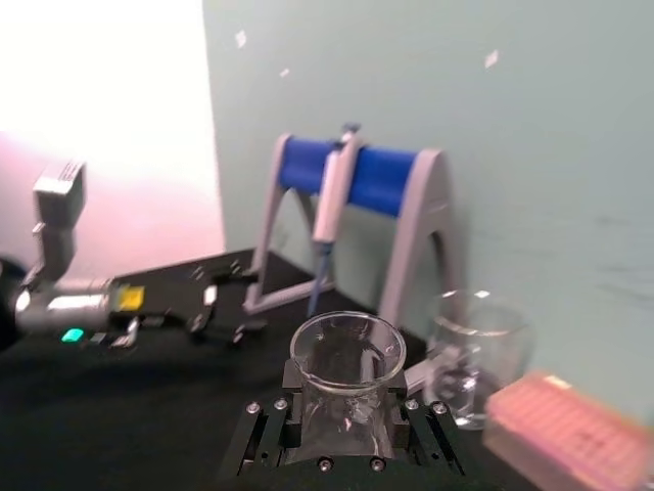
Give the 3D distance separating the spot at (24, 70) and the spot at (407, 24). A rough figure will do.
82 cm
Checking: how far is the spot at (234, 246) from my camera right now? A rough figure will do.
113 cm
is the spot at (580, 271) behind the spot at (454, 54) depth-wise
nope
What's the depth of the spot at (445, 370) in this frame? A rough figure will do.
40 cm
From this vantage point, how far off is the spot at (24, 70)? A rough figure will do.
84 cm
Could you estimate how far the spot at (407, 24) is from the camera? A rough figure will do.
48 cm
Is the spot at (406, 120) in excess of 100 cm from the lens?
nope
